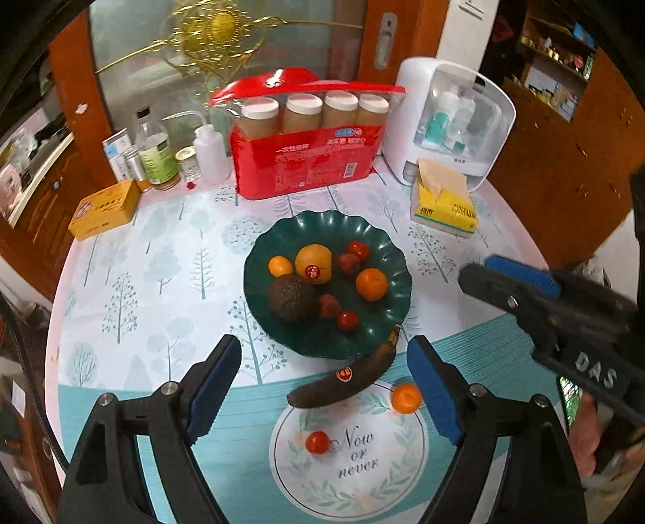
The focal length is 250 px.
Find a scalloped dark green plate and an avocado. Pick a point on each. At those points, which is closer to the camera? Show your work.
Scalloped dark green plate: pixel (332, 230), depth ≈ 40.4 cm
Avocado: pixel (292, 297), depth ≈ 28.4 cm
Compare the depths: 28.4 < 40.4
Closer to the camera: avocado
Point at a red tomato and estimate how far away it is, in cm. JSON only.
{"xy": [317, 444], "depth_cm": 23.0}
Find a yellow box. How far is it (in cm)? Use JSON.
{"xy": [124, 193], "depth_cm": 38.1}
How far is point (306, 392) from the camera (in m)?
0.249
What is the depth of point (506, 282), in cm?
10.0
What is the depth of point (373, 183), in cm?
50.2
